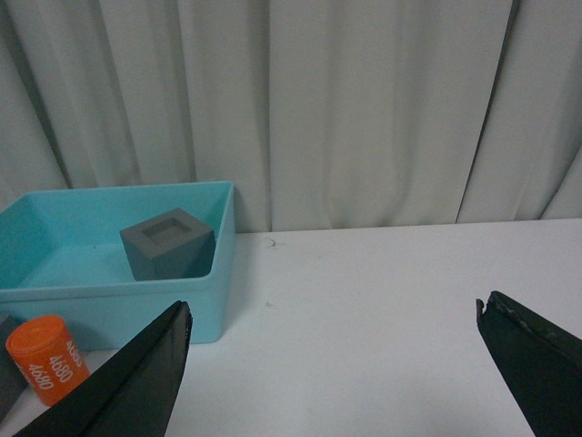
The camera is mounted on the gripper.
If only the right half of the picture were kept, would the square-recess cube at <168, 246> be cropped out? -> Yes.
If the image is read out row by row starting from the top, is the orange cylinder at <41, 346> reached after the square-recess cube at <168, 246>? -> Yes.
Going sideways from the right border of the picture to the orange cylinder at <41, 346>, would the path cross the square-recess cube at <168, 246>'s horizontal position? -> Yes.
Splitting the photo down the middle, which half would be safe to throw away if the orange cylinder at <41, 346> is needed, right or left? -> Right.
